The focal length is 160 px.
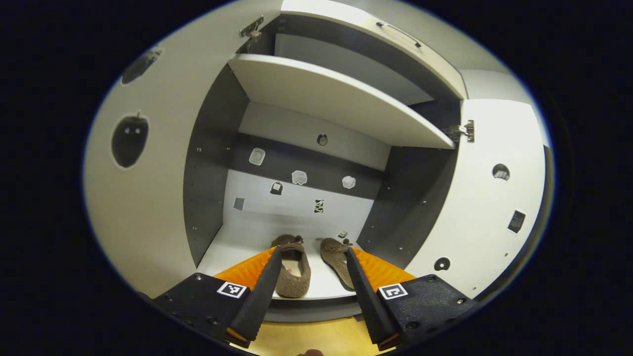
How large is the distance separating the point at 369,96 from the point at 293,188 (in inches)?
12.82

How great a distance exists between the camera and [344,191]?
0.477 meters

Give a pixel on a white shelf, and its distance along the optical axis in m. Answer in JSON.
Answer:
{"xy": [336, 99], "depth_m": 0.260}

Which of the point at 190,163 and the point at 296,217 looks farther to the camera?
the point at 296,217

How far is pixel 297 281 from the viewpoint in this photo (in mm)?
210

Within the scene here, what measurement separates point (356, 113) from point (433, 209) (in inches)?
11.93

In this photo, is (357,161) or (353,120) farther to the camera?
(357,161)

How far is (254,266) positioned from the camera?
0.337 feet

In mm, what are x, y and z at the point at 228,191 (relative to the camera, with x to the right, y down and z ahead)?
(-248, 34, 397)

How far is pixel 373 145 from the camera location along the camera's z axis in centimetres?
46.1

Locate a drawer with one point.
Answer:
(395, 35)

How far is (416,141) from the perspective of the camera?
34.0cm

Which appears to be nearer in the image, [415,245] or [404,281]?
[404,281]

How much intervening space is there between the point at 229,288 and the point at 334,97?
1.058ft

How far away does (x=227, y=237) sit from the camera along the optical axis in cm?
34.9

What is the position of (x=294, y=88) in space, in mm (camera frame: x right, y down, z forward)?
(-39, -195, 246)

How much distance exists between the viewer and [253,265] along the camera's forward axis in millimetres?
103

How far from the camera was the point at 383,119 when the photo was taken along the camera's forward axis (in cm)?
28.8

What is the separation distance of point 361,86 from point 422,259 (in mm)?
412
